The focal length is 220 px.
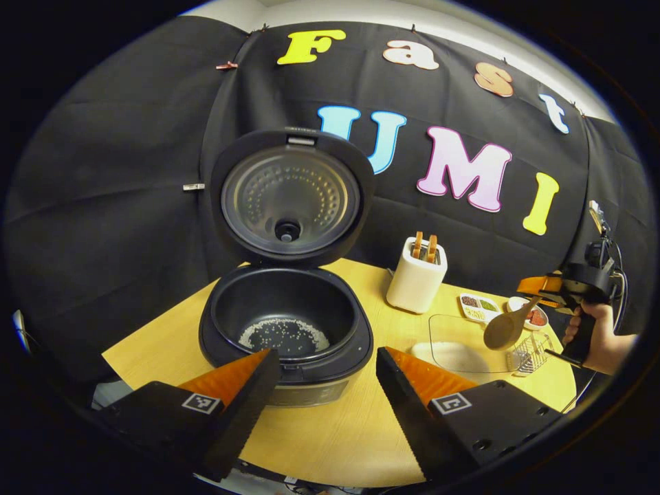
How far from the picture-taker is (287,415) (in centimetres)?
23.2

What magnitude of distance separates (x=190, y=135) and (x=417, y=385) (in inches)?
41.90

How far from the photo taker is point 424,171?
69.4cm

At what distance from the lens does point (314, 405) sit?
0.244 metres

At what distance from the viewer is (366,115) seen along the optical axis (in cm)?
66.9

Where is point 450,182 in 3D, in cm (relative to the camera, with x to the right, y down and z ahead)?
(43.5, -26.9, 67.7)

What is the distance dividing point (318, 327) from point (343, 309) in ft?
0.274

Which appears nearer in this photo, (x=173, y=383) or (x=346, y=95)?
(x=173, y=383)

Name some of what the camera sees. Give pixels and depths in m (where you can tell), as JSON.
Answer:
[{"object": "rice cooker", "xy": [287, 330], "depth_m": 0.363}, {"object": "wire chopstick holder", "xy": [529, 355]}, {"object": "clear rice container", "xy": [463, 340]}]

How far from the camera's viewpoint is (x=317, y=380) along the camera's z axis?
189 mm

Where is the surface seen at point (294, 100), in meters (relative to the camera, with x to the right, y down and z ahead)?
(-0.143, -0.681, 0.699)

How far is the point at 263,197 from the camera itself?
300 millimetres

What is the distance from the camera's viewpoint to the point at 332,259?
0.387m

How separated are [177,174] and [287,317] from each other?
0.792 meters

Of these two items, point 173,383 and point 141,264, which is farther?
point 141,264

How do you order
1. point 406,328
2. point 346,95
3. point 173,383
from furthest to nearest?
point 346,95, point 406,328, point 173,383

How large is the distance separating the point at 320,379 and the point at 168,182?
912mm

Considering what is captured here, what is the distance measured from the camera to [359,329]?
27.6 centimetres
